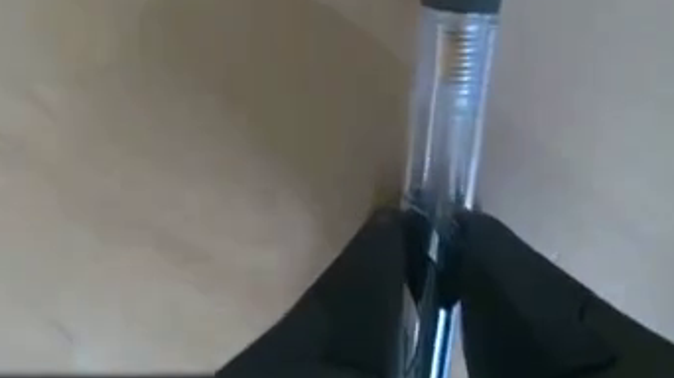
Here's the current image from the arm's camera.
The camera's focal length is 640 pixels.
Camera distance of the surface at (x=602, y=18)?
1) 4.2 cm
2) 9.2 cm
2
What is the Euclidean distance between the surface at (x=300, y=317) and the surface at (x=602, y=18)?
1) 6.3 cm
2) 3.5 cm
1
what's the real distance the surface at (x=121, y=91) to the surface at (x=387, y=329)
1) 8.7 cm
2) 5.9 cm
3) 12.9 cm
2
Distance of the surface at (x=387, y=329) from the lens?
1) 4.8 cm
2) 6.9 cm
2
